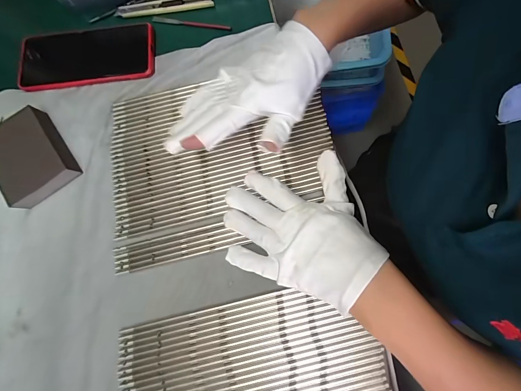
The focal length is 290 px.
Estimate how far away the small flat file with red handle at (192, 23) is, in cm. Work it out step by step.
Edges: (153, 19), (232, 29)
Physical size ≈ 10.7 cm
Size in pixels = √((232 − 153)² + (29 − 19)²) = 80 px
Distance = focal length × physical size / size in pixels = 290 × 10.7 / 80 = 38.8 cm
